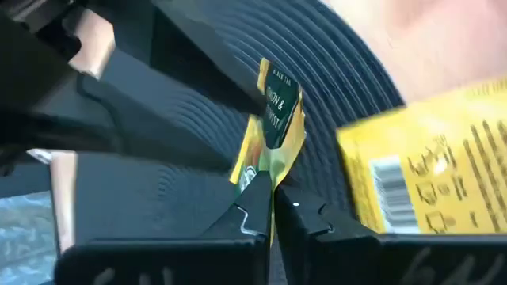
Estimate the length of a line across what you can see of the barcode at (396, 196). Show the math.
Actual size ~ 1.1 cm
Edges: (379, 201), (408, 193)
Size in pixels = sqrt((408 - 379)**2 + (201 - 193)**2) = 30 px
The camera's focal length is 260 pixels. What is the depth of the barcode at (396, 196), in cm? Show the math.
Depth = focal length * actual size / size in pixels = 260 * 1.1 / 30 = 9.5 cm
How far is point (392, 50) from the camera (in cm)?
11.1
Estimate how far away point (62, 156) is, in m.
0.375
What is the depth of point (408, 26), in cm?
10.8
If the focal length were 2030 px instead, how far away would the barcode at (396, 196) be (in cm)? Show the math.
Depth = focal length * actual size / size in pixels = 2030 * 1.1 / 30 = 74.4 cm
